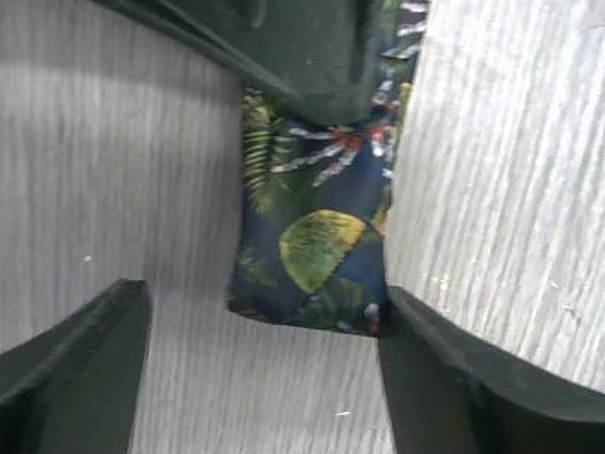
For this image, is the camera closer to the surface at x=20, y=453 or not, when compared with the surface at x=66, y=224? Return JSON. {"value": true}
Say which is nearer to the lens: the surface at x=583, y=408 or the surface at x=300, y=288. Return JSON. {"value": "surface at x=583, y=408"}
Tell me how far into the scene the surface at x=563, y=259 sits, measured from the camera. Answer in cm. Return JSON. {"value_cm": 16.2}
